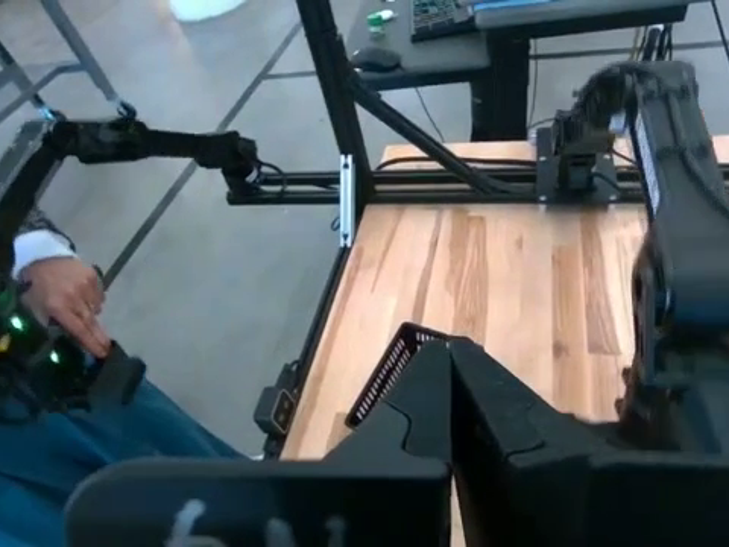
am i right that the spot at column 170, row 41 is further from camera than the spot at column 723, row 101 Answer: yep
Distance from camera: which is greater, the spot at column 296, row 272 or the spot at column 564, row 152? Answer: the spot at column 296, row 272
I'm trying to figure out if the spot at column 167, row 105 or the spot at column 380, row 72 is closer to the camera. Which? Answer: the spot at column 380, row 72
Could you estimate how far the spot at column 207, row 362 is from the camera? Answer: 1.94 meters
